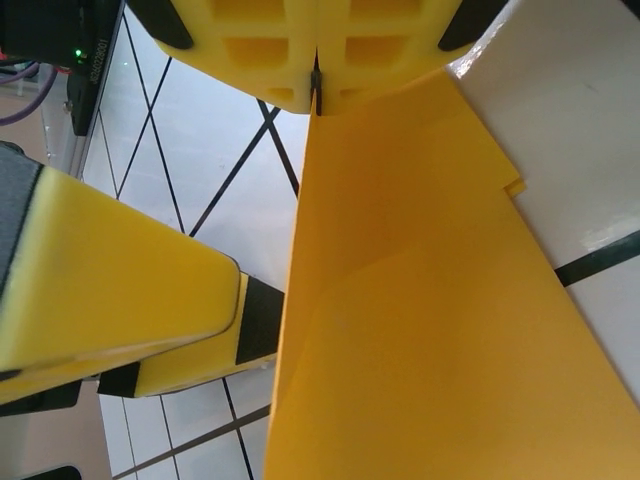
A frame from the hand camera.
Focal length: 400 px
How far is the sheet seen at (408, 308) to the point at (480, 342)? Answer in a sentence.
The estimated distance from the point at (480, 342) to the sheet seen at (408, 308) is 0.8 inches.
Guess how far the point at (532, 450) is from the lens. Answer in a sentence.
The distance between the lens and the point at (532, 450) is 3.4 inches.
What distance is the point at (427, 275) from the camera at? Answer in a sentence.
The distance between the lens and the point at (427, 275) is 4.1 inches.
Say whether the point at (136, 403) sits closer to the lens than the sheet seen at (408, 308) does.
no
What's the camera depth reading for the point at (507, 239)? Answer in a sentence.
Judging by eye, the point at (507, 239) is 3.5 inches from the camera.
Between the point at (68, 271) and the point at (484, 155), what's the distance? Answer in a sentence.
The point at (484, 155) lies at a distance from the point at (68, 271) of about 3.5 inches.
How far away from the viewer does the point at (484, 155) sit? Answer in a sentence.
From where the picture was taken, the point at (484, 155) is about 3.7 inches away.
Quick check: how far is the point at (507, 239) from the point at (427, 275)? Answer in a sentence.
A string stretched from the point at (507, 239) to the point at (427, 275) would measure 0.9 inches.
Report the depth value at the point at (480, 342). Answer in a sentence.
Judging by eye, the point at (480, 342) is 3.7 inches from the camera.
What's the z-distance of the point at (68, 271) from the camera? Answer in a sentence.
From the lens, the point at (68, 271) is about 2.6 inches away.
